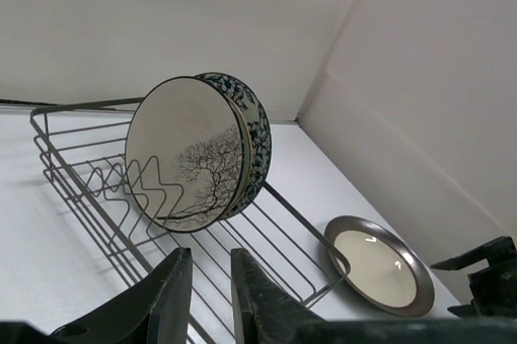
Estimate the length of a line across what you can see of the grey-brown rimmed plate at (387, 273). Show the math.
Real size: about 22.3 cm
Opposite edges: (329, 222), (429, 311)
Size in pixels = sqrt((429 - 329)^2 + (311 - 222)^2) = 134 px
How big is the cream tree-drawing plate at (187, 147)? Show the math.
Real size: about 20.6 cm
Opposite edges: (153, 220), (217, 90)
Size in pixels = sqrt((217 - 153)^2 + (220 - 90)^2) = 145 px
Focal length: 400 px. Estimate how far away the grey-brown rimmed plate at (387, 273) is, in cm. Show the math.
Distance from the camera = focal length * real size / size in pixels = 400 * 22.3 / 134 = 66.6 cm
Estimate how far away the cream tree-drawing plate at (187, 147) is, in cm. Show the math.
Distance from the camera = focal length * real size / size in pixels = 400 * 20.6 / 145 = 56.8 cm
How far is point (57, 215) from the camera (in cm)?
53.9
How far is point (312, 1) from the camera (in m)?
0.844
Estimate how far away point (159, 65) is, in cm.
77.2
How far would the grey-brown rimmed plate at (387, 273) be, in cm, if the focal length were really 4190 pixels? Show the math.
Distance from the camera = focal length * real size / size in pixels = 4190 * 22.3 / 134 = 697.3 cm
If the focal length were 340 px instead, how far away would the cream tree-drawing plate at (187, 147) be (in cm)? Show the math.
Distance from the camera = focal length * real size / size in pixels = 340 * 20.6 / 145 = 48.3 cm
